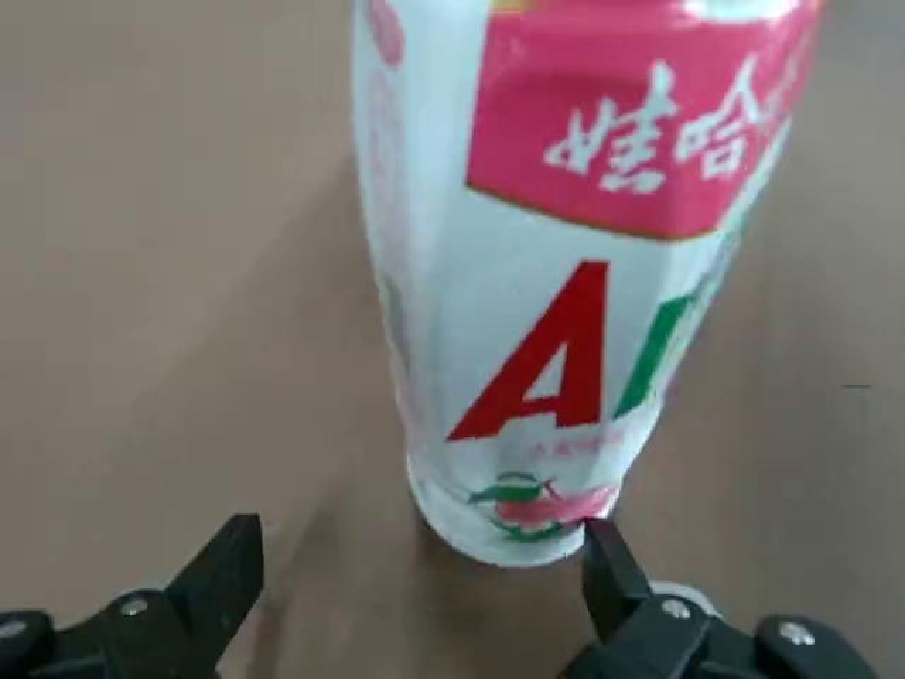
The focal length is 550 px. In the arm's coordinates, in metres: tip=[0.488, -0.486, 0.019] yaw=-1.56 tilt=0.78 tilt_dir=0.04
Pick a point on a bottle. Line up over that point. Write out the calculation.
Bottle: pixel (567, 156)
Where the gripper would land: (425, 525)
Error right in the picture: about 0.025 m
Error up in the picture: about 0.000 m
Picture right, in the arm's axes = (cos(yaw), sin(yaw)) = (cos(-1.56), sin(-1.56)) = (0.011, -1.000)
Picture up, in the arm's axes = (-sin(yaw), cos(yaw)) = (1.000, 0.011)
Move = error right * picture right + error up * picture up = 0.025 * (0.011, -1.000) + 0.000 * (1.000, 0.011) = (0.000, -0.025) m
Goal = tip + move = (0.488, -0.486) + (0.000, -0.025) = (0.488, -0.511) m
Distance to move = sqrt(0.000^2 + (-0.025)^2) = 0.025 m
Lined up to begin with (within 0.02 m)? 0.025 >= 0.02, so no
